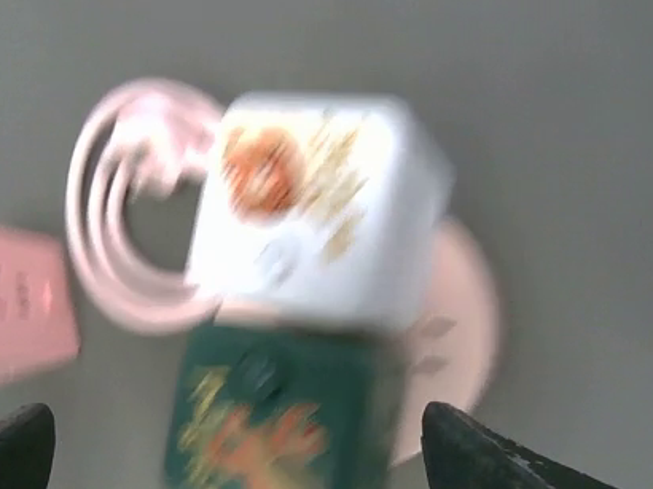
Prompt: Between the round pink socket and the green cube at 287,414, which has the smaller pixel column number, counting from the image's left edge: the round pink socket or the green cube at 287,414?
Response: The green cube.

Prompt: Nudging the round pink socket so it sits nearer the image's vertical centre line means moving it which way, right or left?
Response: Left.

